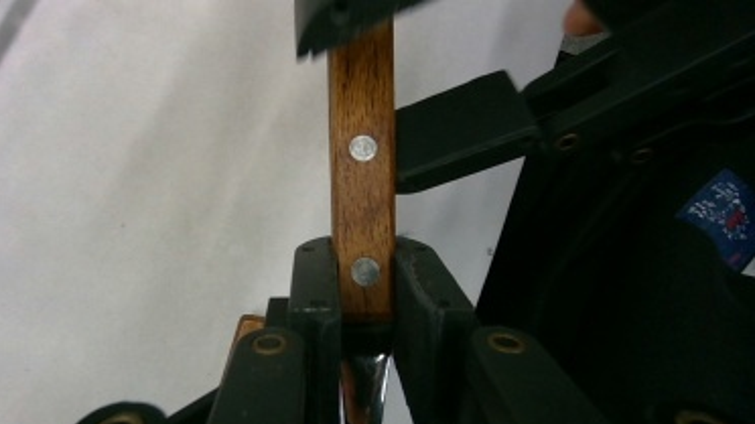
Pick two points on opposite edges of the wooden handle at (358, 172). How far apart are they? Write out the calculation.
Actual size ≈ 1.2 cm
Edge pixels: (331, 172), (394, 172)
Apparent size = 394 − 331 = 63 px
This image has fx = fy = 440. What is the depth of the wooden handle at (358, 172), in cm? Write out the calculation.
Depth = focal length × actual size / apparent size = 440 × 1.2 / 63 = 8.4 cm
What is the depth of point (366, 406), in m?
0.088
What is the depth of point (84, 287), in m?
0.166
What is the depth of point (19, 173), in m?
0.170
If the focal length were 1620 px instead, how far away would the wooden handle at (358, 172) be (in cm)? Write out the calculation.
Depth = focal length × actual size / apparent size = 1620 × 1.2 / 63 = 30.9 cm
